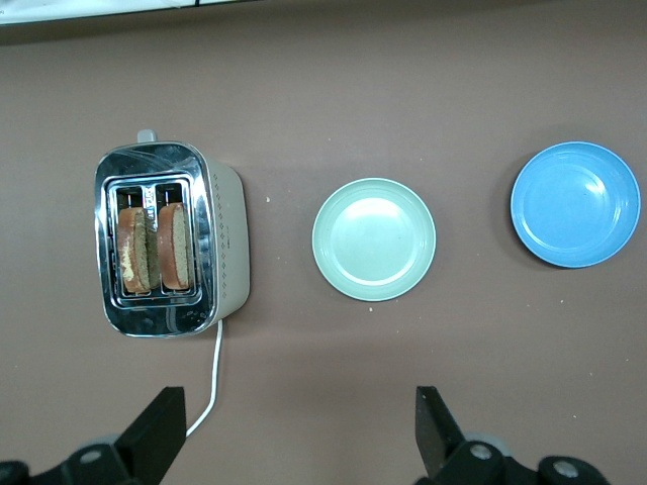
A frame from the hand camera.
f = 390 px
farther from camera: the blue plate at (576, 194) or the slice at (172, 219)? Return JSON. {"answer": "blue plate"}
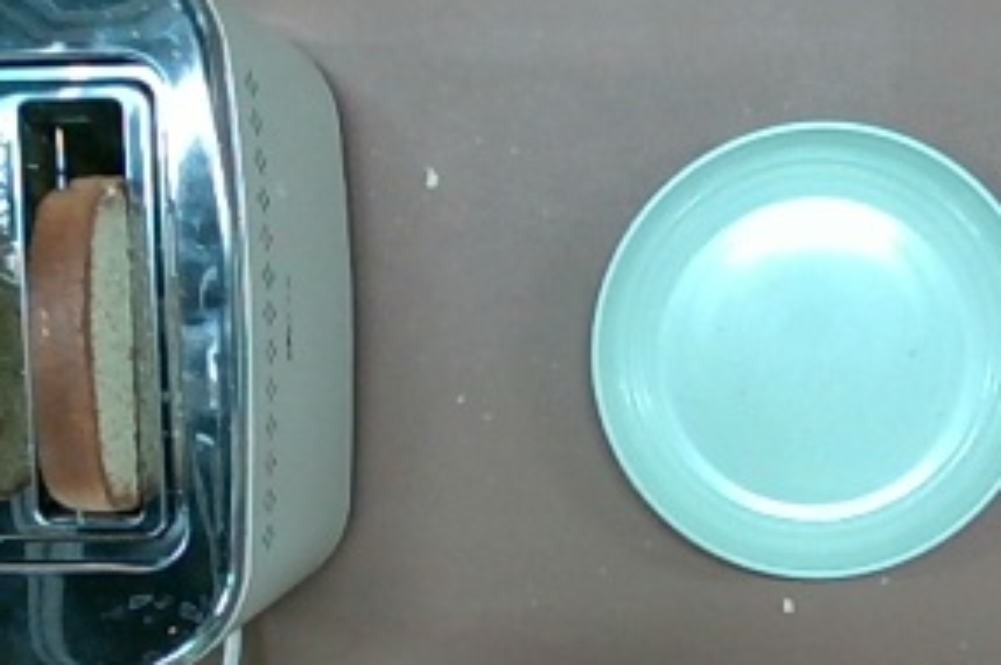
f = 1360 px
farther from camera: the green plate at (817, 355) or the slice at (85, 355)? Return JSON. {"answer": "green plate"}
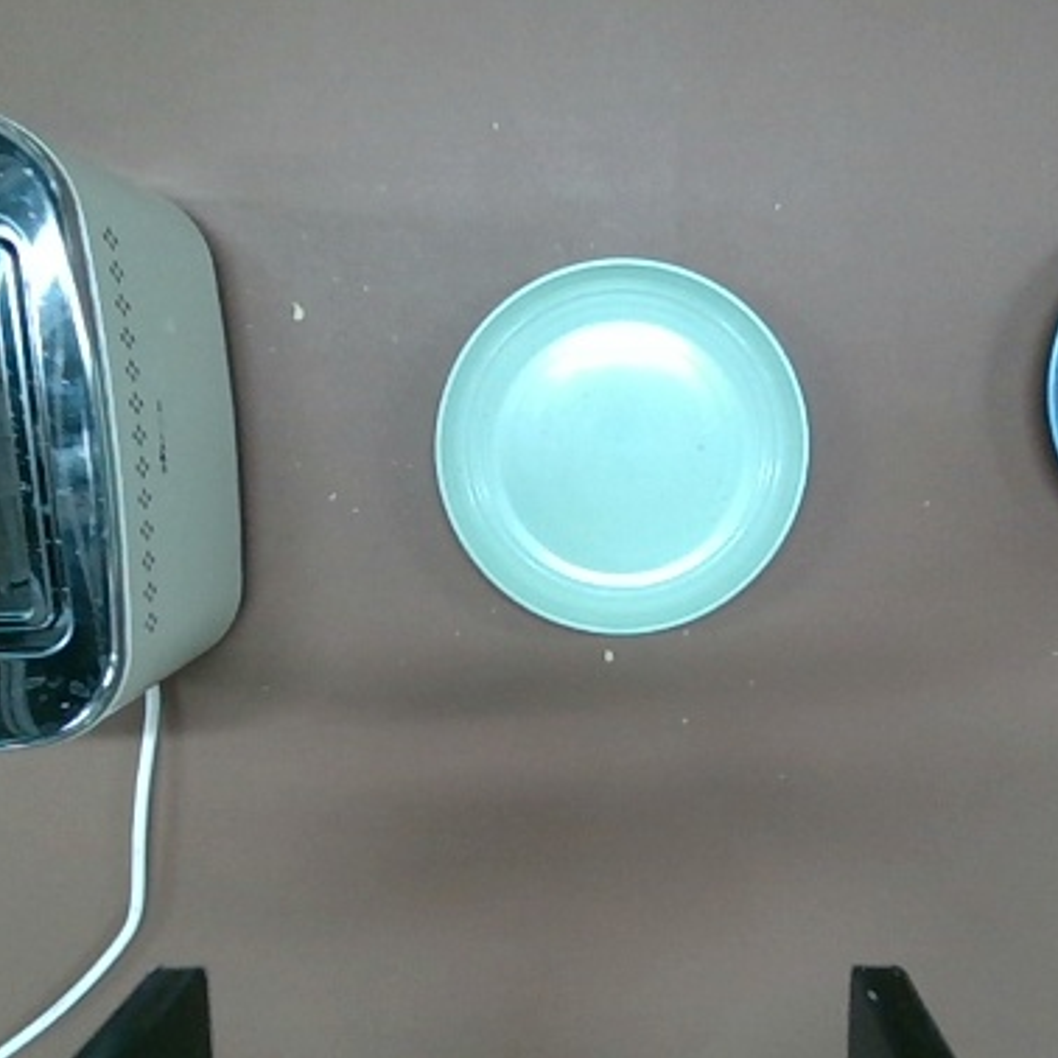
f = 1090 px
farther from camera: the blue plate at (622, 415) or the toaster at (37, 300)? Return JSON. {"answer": "blue plate"}
